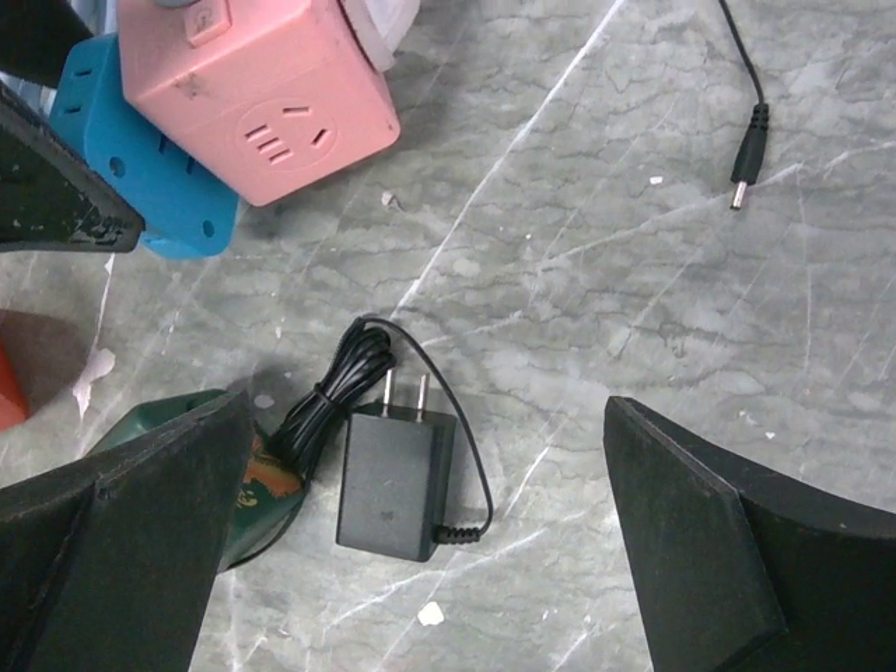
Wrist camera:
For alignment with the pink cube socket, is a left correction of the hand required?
Yes.
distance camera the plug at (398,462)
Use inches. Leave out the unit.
8.2
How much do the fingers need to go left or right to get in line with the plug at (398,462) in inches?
left: 0.5
